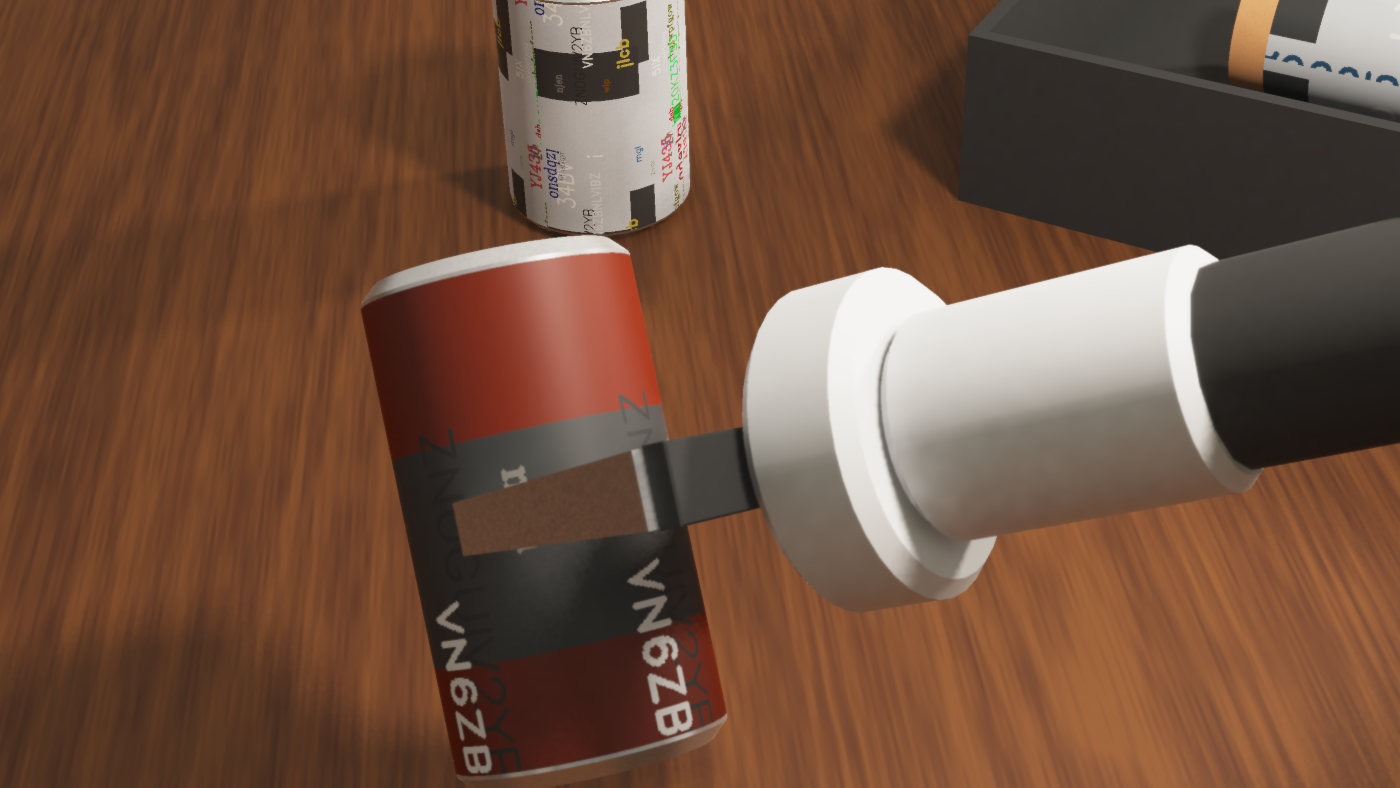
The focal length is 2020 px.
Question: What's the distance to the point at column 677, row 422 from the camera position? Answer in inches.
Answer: 28.1 inches

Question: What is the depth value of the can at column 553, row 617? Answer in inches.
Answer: 17.7 inches

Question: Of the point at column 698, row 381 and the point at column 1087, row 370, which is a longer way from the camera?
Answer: the point at column 698, row 381

